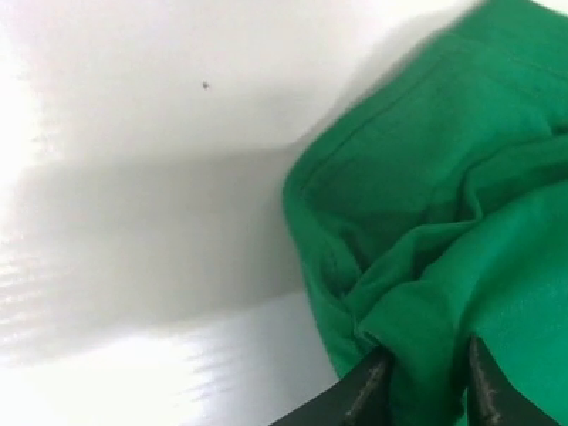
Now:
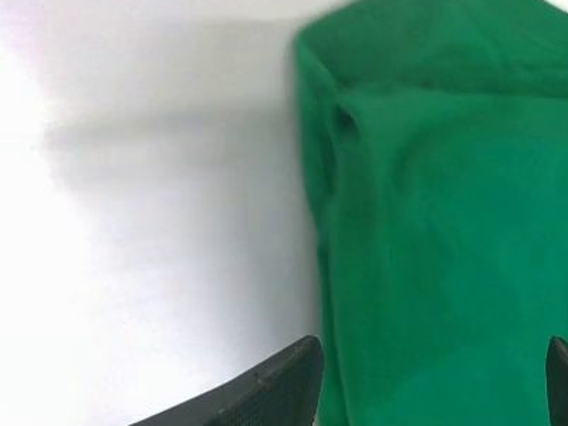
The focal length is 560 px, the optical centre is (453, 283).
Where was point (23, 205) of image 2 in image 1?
out of view
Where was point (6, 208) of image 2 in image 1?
out of view
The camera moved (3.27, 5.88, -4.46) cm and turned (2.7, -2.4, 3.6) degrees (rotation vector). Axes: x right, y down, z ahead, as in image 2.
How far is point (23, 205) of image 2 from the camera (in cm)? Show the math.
In image 1: out of view, so can't triangulate
Depth by eye ≈ 17.3 cm
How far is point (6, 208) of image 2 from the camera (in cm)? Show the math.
In image 1: out of view, so can't triangulate
Depth by eye ≈ 17.1 cm
